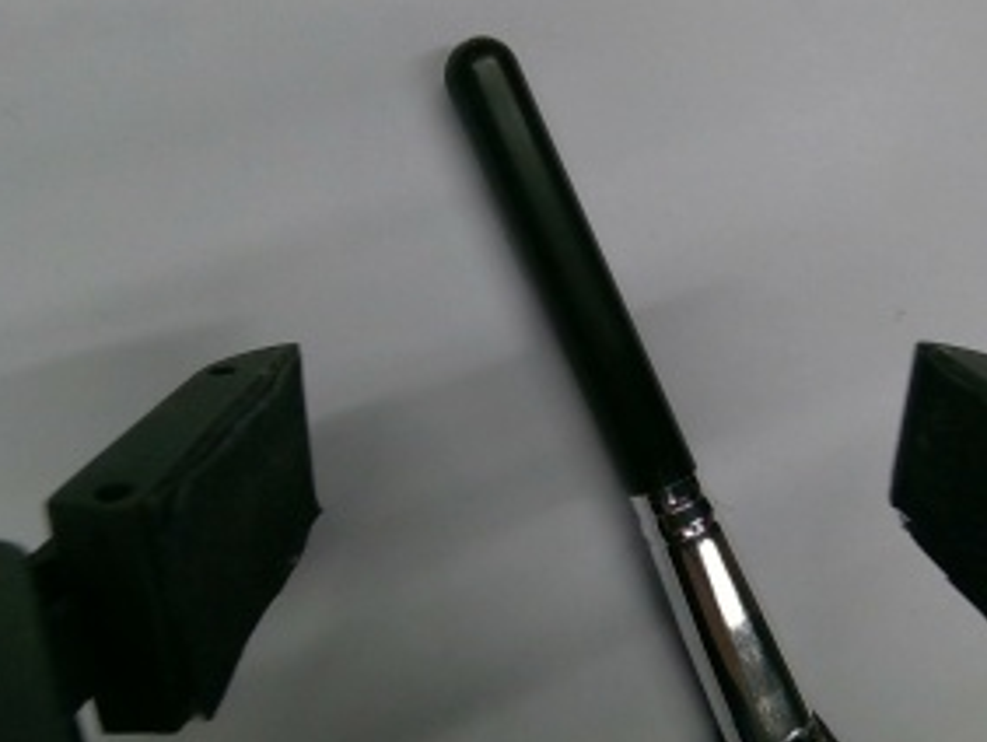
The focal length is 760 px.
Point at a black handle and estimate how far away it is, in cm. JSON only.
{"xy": [488, 78], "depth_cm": 11.4}
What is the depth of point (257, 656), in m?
0.109
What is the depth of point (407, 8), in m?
0.120
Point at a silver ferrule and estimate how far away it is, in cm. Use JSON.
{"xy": [761, 708], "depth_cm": 12.0}
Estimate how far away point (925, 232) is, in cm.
14.7
